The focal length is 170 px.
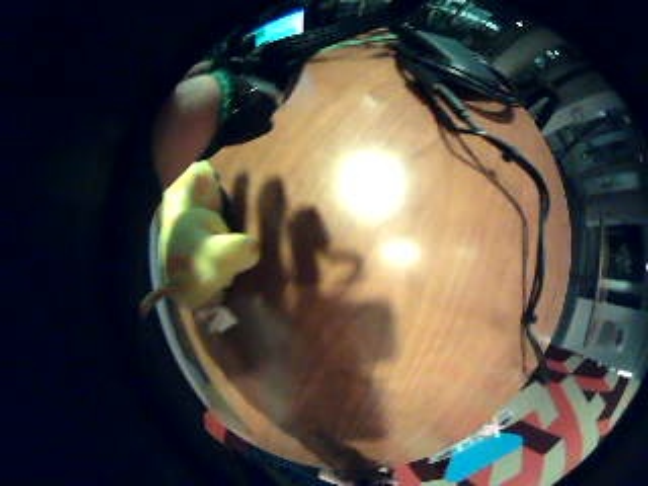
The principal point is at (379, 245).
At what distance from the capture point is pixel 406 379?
90mm

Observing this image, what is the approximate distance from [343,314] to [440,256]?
6.6cm

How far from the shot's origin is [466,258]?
0.322 feet

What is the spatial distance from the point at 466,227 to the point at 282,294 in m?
0.118

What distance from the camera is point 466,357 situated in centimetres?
9.7

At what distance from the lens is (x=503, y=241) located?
104mm

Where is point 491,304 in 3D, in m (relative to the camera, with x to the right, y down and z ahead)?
(0.084, 0.045, 0.101)

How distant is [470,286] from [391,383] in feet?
0.287

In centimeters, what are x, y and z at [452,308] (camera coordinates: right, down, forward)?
(4.7, 4.2, 9.6)

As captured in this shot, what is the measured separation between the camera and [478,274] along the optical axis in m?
0.100

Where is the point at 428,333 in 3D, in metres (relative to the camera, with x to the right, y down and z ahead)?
(0.031, 0.056, 0.093)

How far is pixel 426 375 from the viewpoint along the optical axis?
0.092 meters

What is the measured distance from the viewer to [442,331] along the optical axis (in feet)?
0.311

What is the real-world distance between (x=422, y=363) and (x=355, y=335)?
0.053 meters

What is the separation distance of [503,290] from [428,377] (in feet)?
0.287

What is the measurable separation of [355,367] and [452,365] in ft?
0.238

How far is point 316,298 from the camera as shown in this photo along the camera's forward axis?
8.1cm

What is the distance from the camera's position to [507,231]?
105mm
